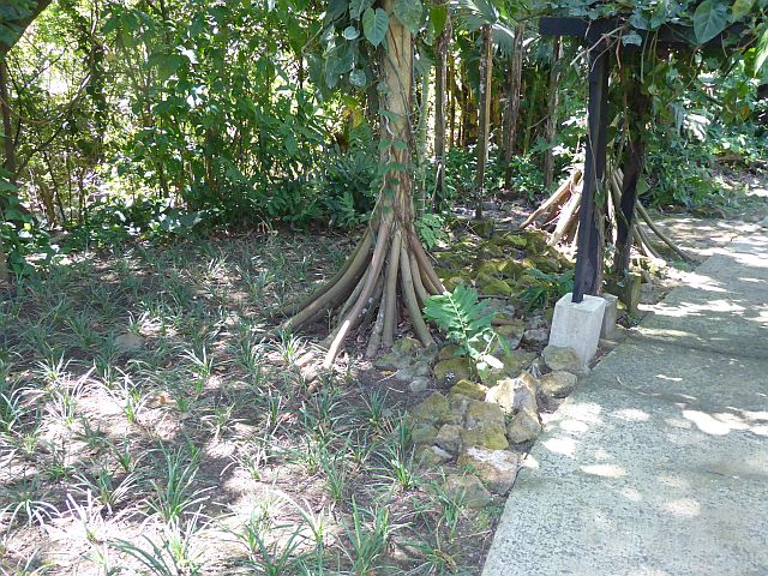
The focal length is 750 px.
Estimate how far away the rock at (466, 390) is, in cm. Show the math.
Edges: (451, 387), (486, 394)
Physical size ~ 18.8 cm
Apparent size = sqrt((486 - 451)**2 + (394 - 387)**2) = 36 px
Depth = focal length * physical size / apparent size = 750 * 18.8 / 36 = 391.7 cm
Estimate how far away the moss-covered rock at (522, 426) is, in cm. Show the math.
Edges: (523, 408), (523, 443)
Physical size ~ 16.2 cm
Apparent size = 443 - 408 = 35 px
Depth = focal length * physical size / apparent size = 750 * 16.2 / 35 = 347.1 cm
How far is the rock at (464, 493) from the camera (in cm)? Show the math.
Edges: (445, 480), (492, 500)
Physical size ~ 21.3 cm
Apparent size = sqrt((492 - 445)**2 + (500 - 480)**2) = 51 px
Depth = focal length * physical size / apparent size = 750 * 21.3 / 51 = 313.2 cm
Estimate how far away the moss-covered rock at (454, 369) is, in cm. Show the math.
Edges: (432, 371), (470, 371)
Physical size ~ 22.1 cm
Apparent size = 470 - 432 = 38 px
Depth = focal length * physical size / apparent size = 750 * 22.1 / 38 = 436.2 cm
